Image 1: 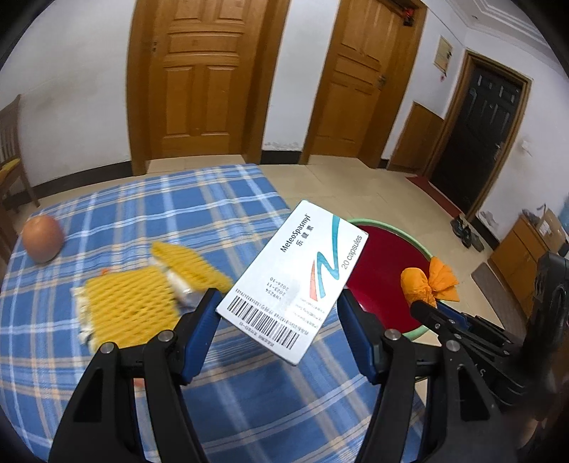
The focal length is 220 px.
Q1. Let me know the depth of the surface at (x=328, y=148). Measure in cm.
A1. About 203.3 cm

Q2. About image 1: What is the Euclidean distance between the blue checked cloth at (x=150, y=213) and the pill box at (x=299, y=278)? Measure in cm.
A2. About 28.1 cm

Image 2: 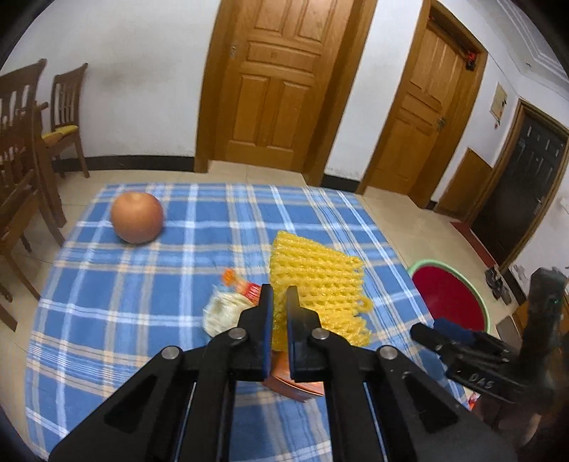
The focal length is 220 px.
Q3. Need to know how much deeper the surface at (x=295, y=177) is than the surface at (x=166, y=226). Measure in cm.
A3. About 147.3 cm

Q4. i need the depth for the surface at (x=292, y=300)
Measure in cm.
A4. About 10.4 cm

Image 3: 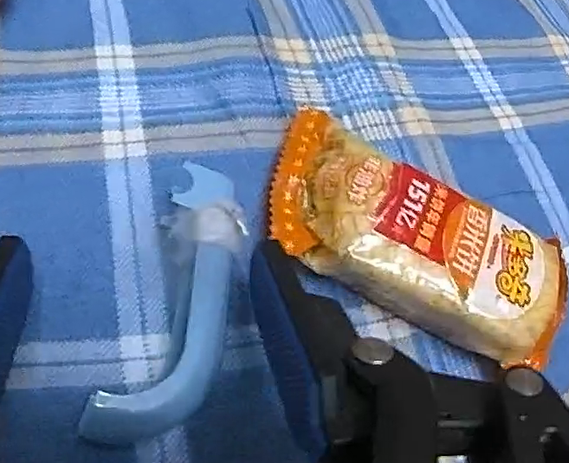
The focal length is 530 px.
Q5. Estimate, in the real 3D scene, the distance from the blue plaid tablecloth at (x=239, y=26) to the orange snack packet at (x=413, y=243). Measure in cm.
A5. About 10.7 cm

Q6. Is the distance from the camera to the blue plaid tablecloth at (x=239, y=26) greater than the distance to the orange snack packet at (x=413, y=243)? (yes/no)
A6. Yes

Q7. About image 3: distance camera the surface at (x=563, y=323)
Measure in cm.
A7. About 16.4 cm

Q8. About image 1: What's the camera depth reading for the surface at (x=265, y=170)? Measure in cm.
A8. About 161.3 cm

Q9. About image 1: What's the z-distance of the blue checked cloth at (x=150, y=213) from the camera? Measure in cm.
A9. About 28.8 cm

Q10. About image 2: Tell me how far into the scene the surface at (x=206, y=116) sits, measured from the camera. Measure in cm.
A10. About 125.9 cm

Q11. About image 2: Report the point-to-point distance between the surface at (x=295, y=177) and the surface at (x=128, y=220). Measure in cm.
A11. About 163.6 cm

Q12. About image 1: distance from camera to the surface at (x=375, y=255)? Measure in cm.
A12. About 44.8 cm

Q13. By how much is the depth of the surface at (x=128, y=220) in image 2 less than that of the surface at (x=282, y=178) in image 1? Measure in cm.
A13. 135.2 cm

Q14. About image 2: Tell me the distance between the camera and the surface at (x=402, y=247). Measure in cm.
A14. About 138.3 cm

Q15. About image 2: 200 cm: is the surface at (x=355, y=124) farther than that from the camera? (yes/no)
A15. No

